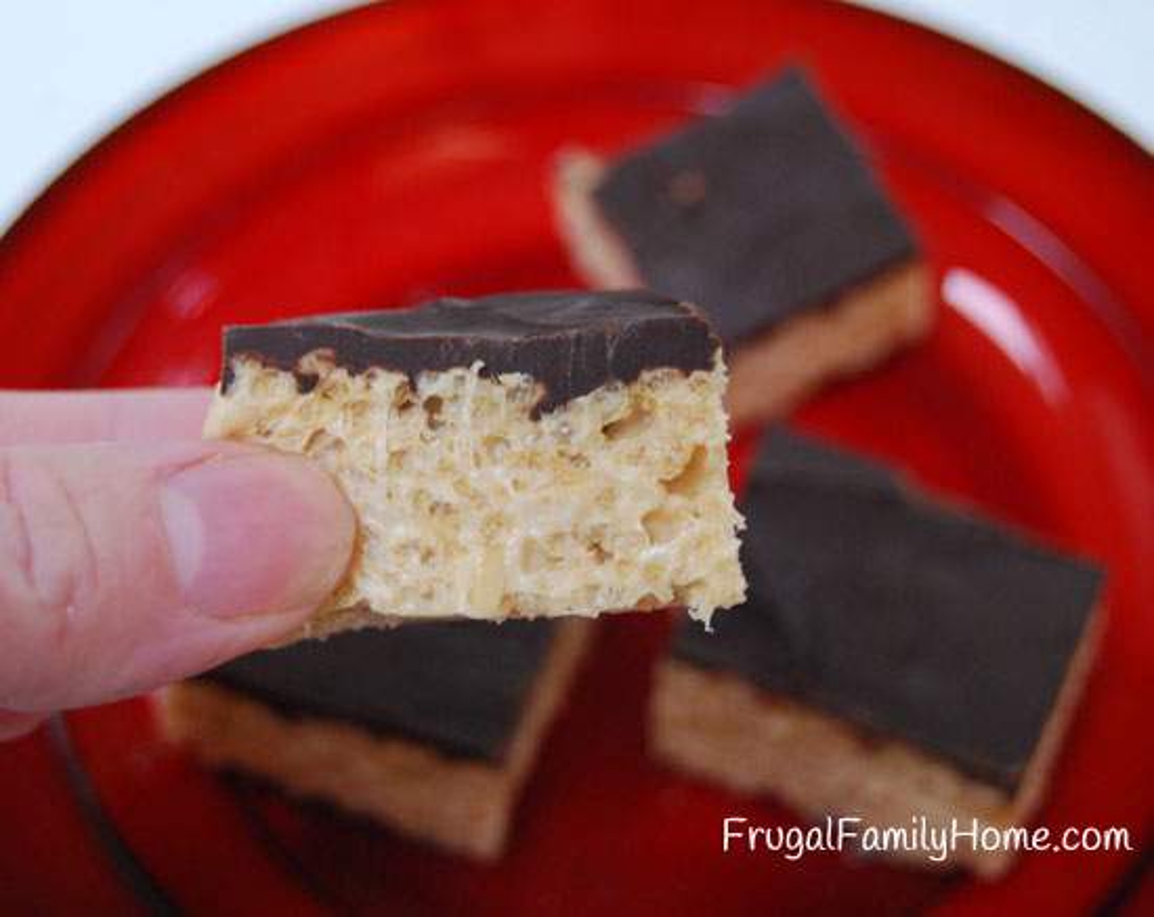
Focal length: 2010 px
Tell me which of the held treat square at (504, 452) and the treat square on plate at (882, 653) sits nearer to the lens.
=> held treat square
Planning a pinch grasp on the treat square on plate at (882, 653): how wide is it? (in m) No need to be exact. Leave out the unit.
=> 0.04
